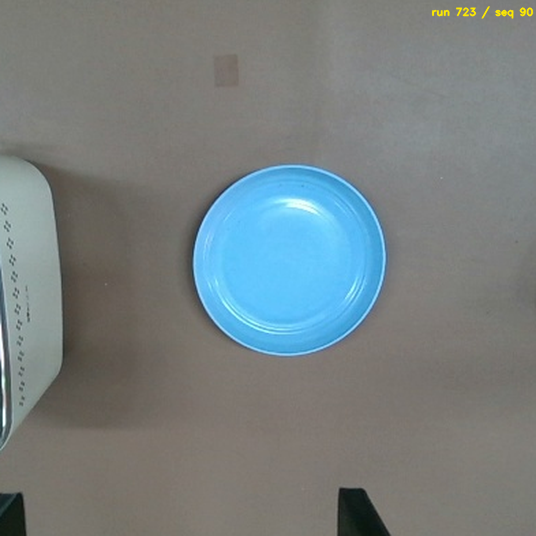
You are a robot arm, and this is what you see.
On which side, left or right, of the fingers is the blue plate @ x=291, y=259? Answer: right
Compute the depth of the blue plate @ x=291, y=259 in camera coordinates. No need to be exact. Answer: approximately 0.56 m
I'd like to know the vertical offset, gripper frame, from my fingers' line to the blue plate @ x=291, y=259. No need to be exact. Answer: up 0.07 m
